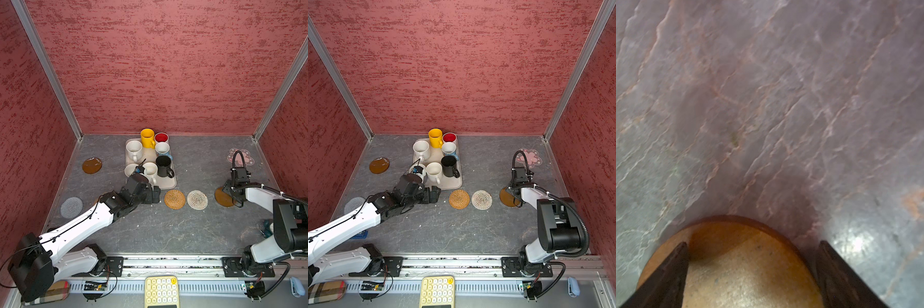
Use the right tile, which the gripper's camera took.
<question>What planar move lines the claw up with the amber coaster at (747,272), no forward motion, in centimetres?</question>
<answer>0.1 left, then 1.0 down</answer>
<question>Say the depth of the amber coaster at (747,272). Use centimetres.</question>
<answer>9.6</answer>
